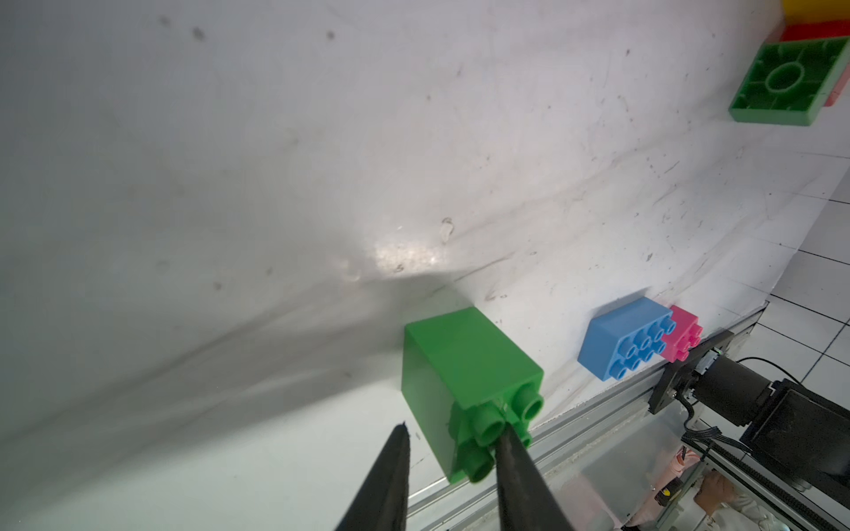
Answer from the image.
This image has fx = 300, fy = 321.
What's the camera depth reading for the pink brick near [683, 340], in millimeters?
243 mm
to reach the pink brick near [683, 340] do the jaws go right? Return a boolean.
true
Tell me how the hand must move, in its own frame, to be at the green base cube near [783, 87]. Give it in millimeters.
175 mm right; 97 mm up; 112 mm forward
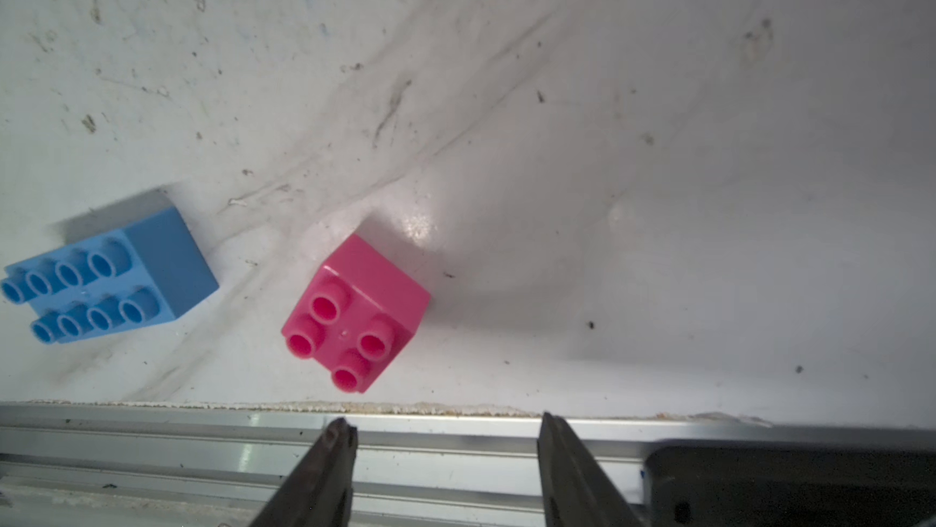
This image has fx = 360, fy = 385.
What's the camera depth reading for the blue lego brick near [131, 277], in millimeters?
116 mm
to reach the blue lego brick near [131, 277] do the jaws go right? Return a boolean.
false
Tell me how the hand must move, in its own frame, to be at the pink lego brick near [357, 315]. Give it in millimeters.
26 mm left; 22 mm up; 18 mm forward
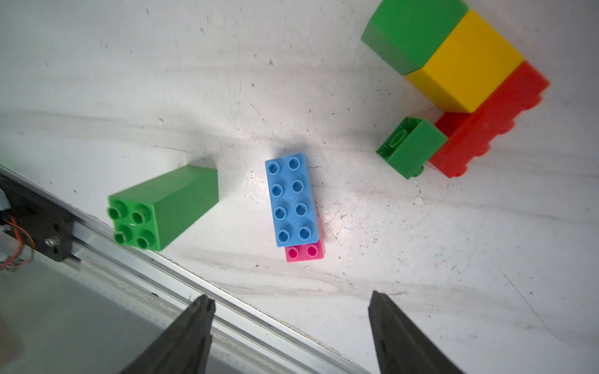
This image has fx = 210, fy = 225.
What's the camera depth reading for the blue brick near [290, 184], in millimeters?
158 mm
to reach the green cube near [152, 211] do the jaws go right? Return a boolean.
false
